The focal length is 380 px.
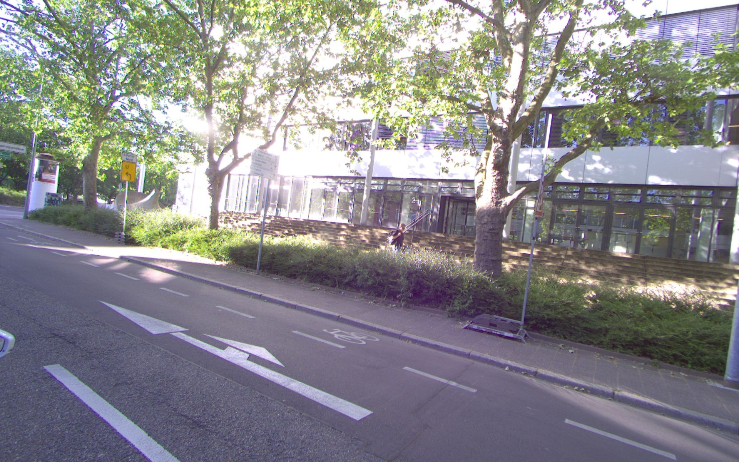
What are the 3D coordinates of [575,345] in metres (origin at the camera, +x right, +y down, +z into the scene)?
(3.77, 1.85, 7.00)

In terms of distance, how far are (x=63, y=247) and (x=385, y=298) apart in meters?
11.7

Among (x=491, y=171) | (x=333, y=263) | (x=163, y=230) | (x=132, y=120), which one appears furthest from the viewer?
(x=132, y=120)

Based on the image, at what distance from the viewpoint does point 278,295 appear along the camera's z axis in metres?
8.82

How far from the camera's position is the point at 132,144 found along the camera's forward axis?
2143cm

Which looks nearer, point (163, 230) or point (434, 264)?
point (434, 264)

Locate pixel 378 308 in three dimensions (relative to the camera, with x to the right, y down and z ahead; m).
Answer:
(0.17, 1.46, 8.66)

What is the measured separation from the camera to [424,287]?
29.2ft

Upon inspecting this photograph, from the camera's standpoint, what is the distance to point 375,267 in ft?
31.9

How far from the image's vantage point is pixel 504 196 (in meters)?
8.67

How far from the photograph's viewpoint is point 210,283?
9578mm

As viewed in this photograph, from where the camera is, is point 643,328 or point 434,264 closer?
point 643,328

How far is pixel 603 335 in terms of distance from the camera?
7072mm

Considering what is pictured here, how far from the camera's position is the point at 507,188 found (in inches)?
349

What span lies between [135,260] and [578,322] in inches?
470

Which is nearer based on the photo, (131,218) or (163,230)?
(163,230)

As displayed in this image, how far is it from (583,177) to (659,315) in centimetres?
1266

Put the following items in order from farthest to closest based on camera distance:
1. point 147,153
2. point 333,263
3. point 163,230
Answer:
1. point 147,153
2. point 163,230
3. point 333,263

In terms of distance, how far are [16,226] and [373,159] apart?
17.1 meters

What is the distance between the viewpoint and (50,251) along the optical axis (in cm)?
1145

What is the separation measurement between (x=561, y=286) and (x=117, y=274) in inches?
417

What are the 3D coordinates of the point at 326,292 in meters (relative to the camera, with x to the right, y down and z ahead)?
(-1.16, 1.27, 9.78)

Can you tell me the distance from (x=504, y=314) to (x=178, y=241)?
1160cm
